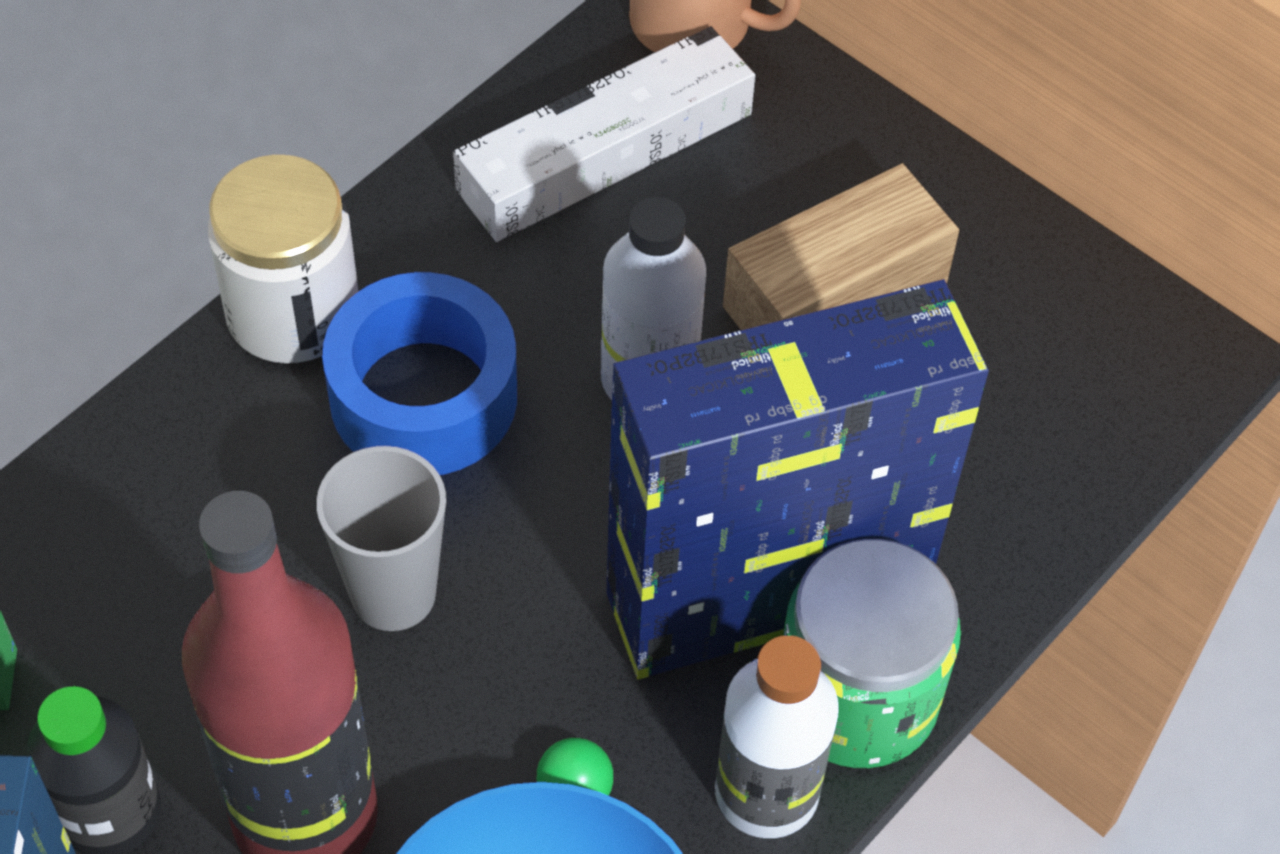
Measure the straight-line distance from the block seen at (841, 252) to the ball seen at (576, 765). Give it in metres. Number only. 0.35
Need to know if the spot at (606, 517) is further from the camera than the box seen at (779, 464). Yes.
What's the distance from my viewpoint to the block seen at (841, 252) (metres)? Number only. 1.36
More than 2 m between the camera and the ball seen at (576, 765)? No.
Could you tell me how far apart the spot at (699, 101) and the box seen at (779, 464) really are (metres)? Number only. 0.39
